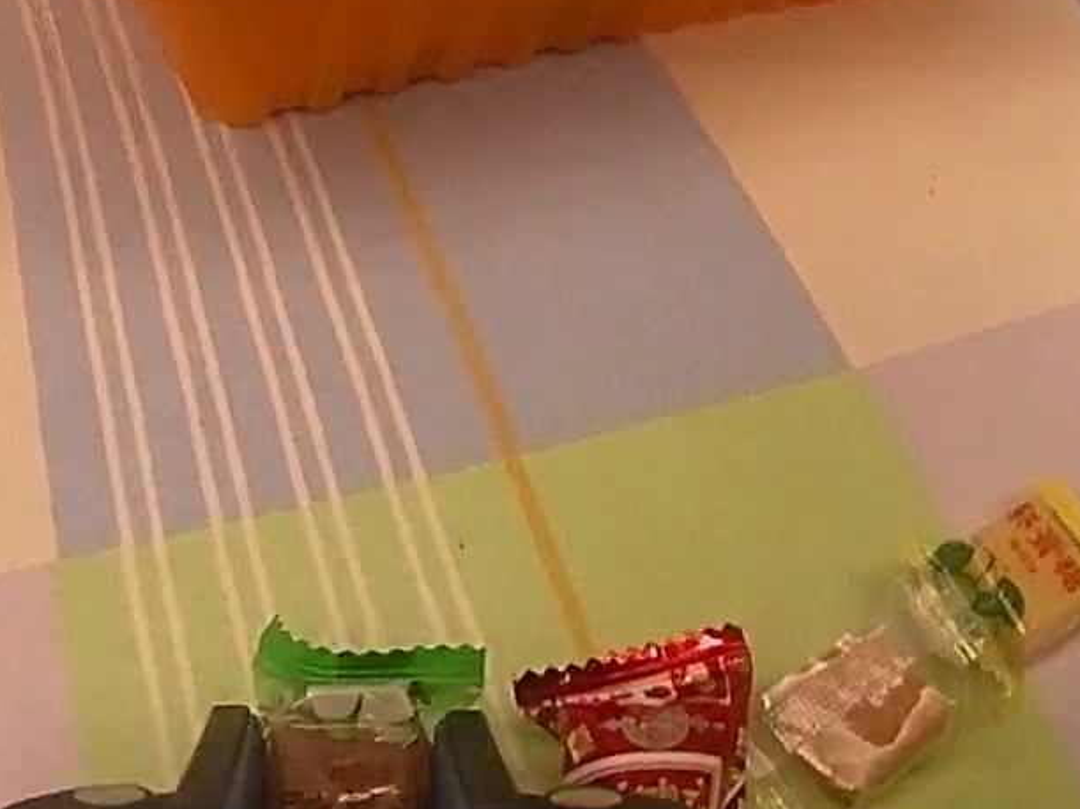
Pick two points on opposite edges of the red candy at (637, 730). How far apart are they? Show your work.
Physical span ≈ 2.8 cm
Opposite edges: (543, 726), (744, 736)
Span in pixels = √((744 − 543)² + (736 − 726)²) = 201 px
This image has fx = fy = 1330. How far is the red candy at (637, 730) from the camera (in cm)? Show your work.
Depth = focal length × physical span ÷ span in pixels = 1330 × 2.8 ÷ 201 = 18.5 cm
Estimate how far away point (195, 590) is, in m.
0.20
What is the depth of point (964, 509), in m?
0.22
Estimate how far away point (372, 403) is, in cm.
22.7
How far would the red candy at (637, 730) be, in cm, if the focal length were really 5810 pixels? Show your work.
Depth = focal length × physical span ÷ span in pixels = 5810 × 2.8 ÷ 201 = 80.9 cm
